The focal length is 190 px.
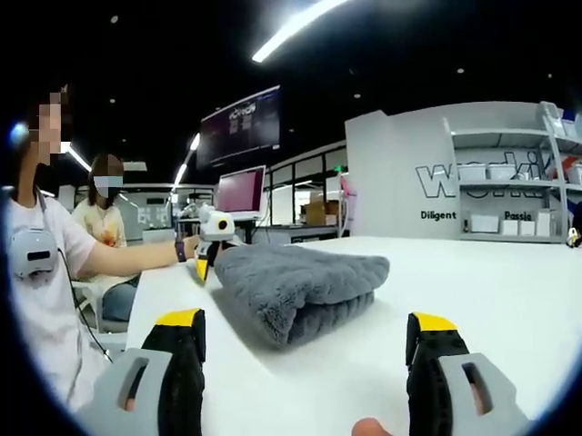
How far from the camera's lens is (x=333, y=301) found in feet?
0.55

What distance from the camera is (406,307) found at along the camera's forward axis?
0.684 ft

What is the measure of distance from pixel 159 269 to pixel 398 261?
622 millimetres

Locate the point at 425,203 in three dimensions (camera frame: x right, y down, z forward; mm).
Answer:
(1653, -330, 2226)

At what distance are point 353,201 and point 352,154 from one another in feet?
2.44

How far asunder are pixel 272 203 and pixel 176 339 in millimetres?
5243

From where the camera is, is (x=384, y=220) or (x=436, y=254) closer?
(x=436, y=254)

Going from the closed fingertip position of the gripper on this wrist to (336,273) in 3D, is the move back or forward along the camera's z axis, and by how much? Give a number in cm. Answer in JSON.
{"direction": "forward", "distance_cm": 4.4}

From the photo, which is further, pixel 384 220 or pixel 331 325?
pixel 384 220

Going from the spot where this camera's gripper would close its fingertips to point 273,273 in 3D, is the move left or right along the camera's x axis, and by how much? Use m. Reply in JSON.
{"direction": "left", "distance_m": 0.039}

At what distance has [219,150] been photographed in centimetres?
89.3

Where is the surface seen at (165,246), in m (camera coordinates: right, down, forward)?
(-0.350, 0.049, 0.402)

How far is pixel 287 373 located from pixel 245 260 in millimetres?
148

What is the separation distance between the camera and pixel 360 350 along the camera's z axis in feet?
0.45

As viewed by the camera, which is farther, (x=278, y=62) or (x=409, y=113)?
(x=409, y=113)

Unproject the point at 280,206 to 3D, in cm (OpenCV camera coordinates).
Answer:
(-58.7, -54.6, 505.6)

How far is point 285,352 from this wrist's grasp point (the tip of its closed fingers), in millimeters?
61

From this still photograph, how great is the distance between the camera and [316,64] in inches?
69.52

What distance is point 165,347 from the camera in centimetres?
6.1

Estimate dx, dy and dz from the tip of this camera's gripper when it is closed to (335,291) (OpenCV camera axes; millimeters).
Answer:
(18, 2, 38)

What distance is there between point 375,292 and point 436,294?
0.10 metres

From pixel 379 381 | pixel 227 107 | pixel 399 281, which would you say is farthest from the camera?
pixel 227 107

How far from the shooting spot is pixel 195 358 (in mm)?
64

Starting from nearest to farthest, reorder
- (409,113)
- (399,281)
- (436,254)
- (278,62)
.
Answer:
(399,281) < (436,254) < (278,62) < (409,113)

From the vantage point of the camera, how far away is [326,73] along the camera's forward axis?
1915mm

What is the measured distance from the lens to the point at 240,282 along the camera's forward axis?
180 mm

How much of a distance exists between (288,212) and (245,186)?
13.057 ft
